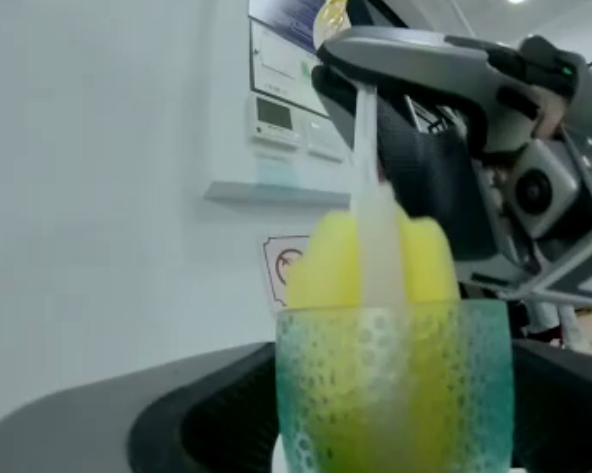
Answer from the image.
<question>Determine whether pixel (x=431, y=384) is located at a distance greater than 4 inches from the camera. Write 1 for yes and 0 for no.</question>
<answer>0</answer>
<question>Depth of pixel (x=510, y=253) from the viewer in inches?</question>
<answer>3 inches.</answer>
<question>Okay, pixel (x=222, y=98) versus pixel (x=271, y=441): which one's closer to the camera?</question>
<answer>Pixel (x=271, y=441).</answer>
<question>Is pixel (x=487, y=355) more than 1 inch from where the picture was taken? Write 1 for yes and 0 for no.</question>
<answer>1</answer>
